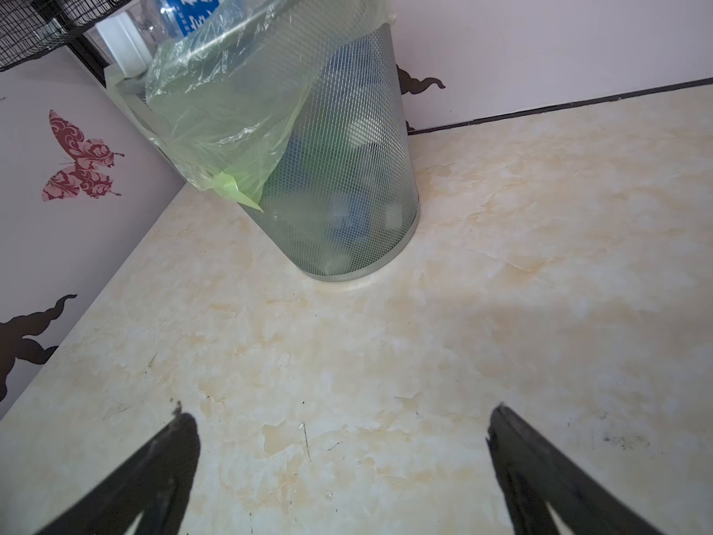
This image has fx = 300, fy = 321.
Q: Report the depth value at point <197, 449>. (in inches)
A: Roughly 3.8 inches from the viewpoint.
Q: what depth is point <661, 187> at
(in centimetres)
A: I'd estimate 32.6 centimetres.
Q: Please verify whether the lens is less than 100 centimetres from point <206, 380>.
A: yep
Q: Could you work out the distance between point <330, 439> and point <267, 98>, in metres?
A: They're about 0.288 metres apart.
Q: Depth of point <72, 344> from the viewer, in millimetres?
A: 545 millimetres or so.
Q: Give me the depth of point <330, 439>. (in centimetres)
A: 30.1 centimetres from the camera.
